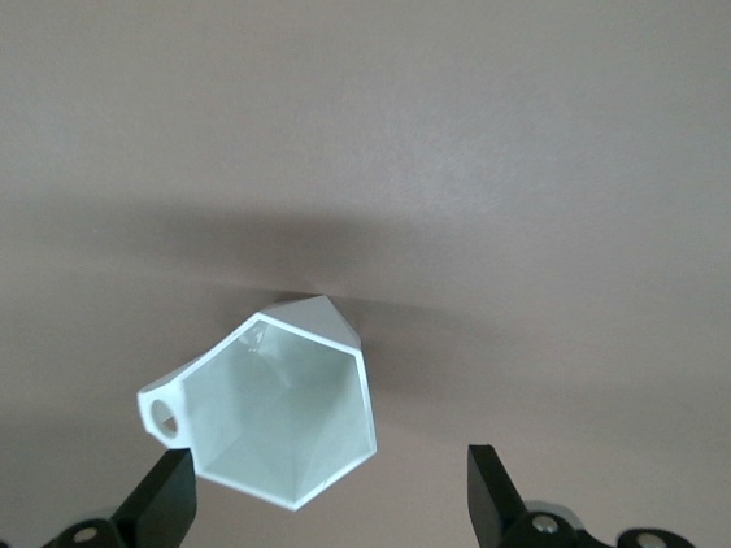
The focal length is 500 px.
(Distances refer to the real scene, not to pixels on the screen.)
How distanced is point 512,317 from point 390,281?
77 mm

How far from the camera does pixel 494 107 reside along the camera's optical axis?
11.24 inches

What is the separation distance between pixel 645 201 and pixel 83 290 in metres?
0.34

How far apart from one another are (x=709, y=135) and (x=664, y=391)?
0.15 meters

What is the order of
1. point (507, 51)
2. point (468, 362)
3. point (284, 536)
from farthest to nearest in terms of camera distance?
point (284, 536) > point (468, 362) > point (507, 51)

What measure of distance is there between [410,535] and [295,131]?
0.876 ft

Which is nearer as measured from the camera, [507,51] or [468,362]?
[507,51]

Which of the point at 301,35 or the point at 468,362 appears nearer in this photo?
the point at 301,35

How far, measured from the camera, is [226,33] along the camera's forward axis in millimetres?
281

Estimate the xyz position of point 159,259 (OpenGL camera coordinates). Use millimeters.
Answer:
(-125, 9, -303)

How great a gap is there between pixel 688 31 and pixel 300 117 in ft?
0.73

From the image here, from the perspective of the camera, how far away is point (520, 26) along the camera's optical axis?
278 mm

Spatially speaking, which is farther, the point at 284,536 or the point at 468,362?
the point at 284,536

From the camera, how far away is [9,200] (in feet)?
0.98

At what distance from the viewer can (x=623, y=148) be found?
0.945 feet

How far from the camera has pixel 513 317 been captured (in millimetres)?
305

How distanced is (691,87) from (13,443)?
468 millimetres

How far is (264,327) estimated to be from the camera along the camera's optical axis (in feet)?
1.00

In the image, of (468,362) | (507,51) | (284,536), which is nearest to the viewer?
(507,51)

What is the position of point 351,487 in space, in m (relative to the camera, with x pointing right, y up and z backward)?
(-0.009, -0.139, -0.324)

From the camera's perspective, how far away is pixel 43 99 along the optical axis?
289 millimetres

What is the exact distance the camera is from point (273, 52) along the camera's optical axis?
283 mm

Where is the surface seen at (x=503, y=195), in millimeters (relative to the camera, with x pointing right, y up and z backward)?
(80, 46, -293)
